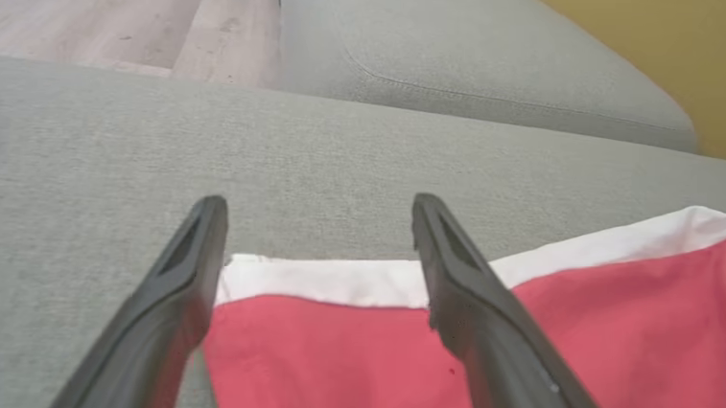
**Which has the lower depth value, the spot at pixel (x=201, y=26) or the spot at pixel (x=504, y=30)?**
The spot at pixel (x=504, y=30)

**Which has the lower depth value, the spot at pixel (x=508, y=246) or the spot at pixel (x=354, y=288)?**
The spot at pixel (x=354, y=288)

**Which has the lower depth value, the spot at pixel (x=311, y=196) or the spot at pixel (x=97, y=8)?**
The spot at pixel (x=311, y=196)

